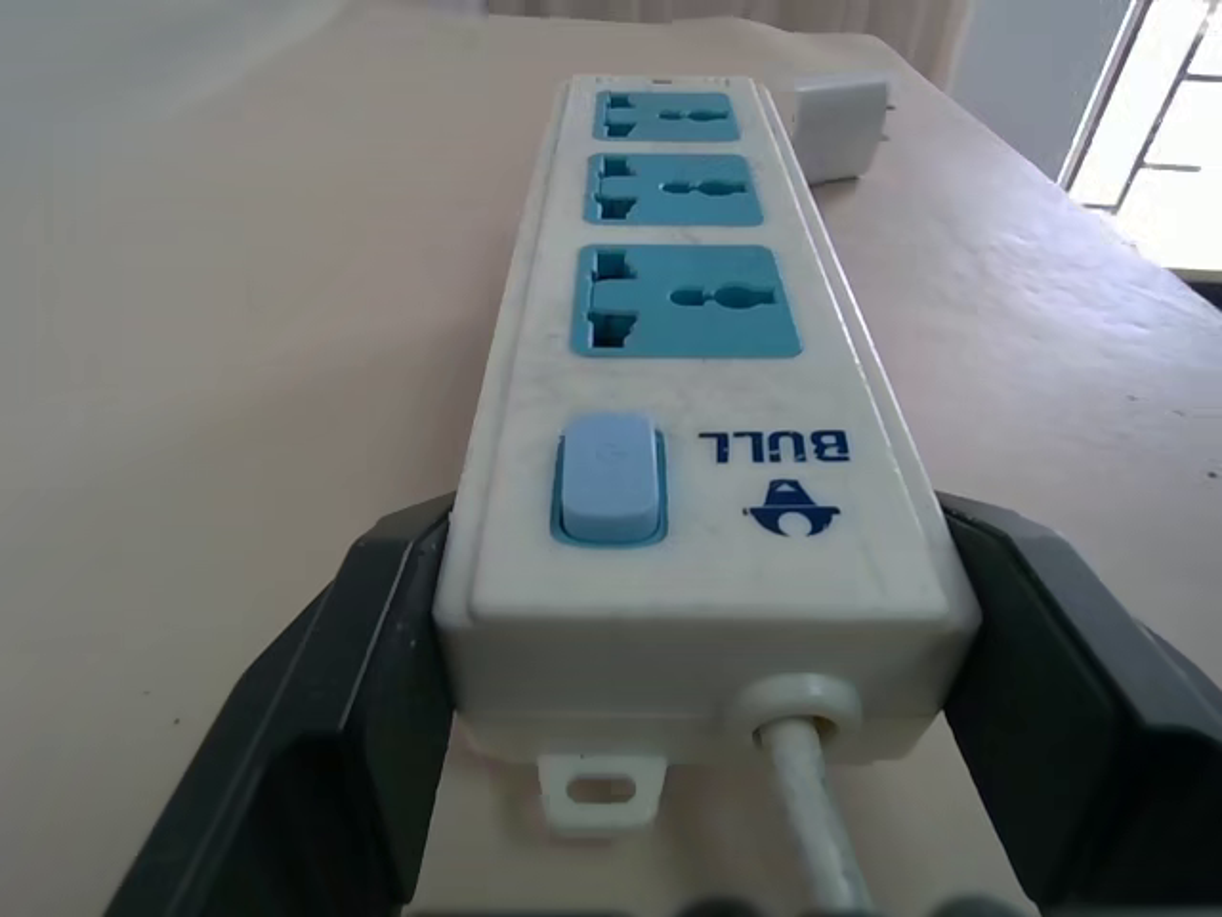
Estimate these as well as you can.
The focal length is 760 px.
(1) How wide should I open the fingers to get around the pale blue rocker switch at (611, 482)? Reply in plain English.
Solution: Around 0.5 inches, I'd say.
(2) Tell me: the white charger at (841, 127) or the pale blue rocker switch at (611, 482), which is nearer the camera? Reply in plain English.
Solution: The pale blue rocker switch is the nearer one.
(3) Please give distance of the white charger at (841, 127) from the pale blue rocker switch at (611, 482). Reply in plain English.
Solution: Just about 9.5 inches.
